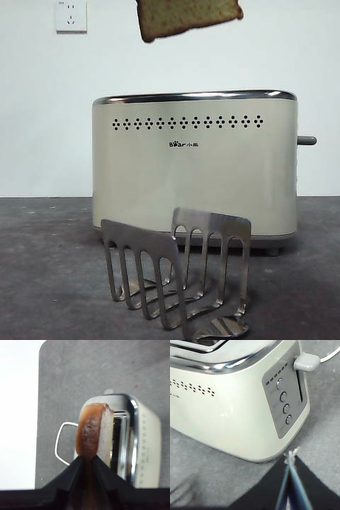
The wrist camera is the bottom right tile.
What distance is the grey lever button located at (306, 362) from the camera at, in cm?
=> About 30.1 cm
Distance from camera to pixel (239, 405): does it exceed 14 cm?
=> Yes
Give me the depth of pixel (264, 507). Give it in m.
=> About 0.082 m
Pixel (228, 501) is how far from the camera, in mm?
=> About 352 mm
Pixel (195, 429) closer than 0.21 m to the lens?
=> No
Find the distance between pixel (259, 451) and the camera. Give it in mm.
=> About 337 mm
